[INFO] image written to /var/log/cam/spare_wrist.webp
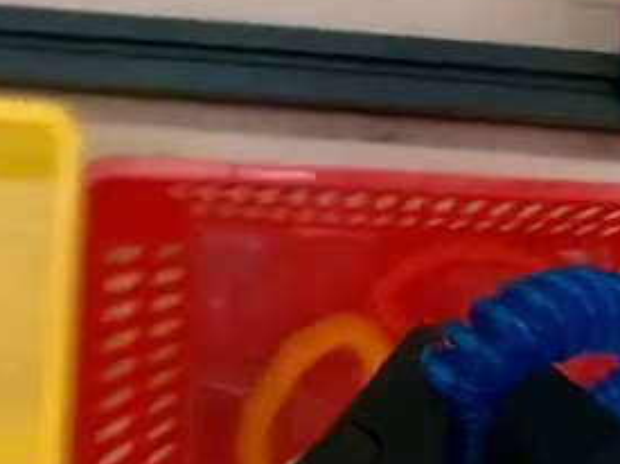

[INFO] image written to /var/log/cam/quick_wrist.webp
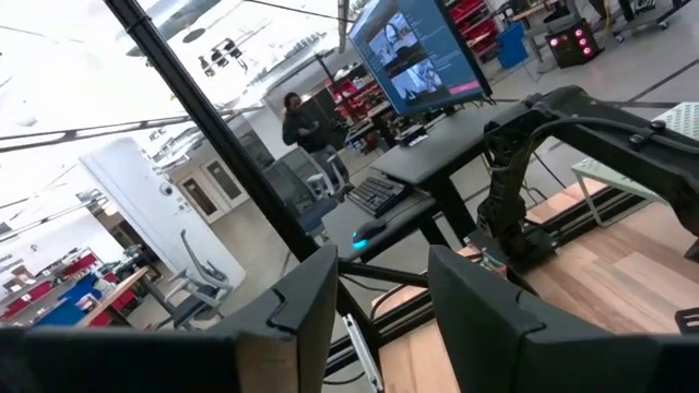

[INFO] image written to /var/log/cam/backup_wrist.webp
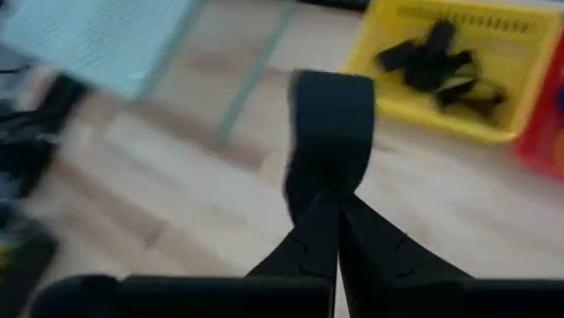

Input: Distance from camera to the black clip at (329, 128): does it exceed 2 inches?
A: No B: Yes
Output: B: Yes
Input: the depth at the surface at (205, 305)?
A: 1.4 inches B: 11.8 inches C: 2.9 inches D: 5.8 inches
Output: A: 1.4 inches
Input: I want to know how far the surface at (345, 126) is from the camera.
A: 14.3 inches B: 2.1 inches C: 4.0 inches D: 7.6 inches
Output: C: 4.0 inches
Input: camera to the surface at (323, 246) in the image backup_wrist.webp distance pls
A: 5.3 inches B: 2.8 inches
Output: B: 2.8 inches
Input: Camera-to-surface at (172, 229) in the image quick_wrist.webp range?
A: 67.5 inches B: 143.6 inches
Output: B: 143.6 inches
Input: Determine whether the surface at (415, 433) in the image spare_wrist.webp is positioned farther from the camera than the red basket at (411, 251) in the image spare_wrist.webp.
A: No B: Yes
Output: A: No
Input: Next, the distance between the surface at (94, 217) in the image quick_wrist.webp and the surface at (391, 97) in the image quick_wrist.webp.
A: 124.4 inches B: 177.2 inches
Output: B: 177.2 inches
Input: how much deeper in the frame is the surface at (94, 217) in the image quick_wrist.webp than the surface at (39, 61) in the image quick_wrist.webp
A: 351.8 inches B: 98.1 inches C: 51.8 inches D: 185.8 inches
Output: C: 51.8 inches
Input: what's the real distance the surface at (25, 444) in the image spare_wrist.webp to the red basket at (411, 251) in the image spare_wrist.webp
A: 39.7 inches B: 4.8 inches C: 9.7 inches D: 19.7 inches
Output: B: 4.8 inches
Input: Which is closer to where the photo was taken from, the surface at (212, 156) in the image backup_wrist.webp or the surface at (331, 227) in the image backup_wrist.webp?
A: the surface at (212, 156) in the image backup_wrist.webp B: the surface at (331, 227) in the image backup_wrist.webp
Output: B: the surface at (331, 227) in the image backup_wrist.webp
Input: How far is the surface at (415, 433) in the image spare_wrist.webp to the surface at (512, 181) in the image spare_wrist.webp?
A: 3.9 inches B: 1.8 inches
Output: A: 3.9 inches
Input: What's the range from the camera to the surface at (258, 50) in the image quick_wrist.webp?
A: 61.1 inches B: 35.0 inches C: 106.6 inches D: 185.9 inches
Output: D: 185.9 inches
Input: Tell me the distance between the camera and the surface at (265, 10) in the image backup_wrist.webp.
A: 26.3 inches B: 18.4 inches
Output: B: 18.4 inches
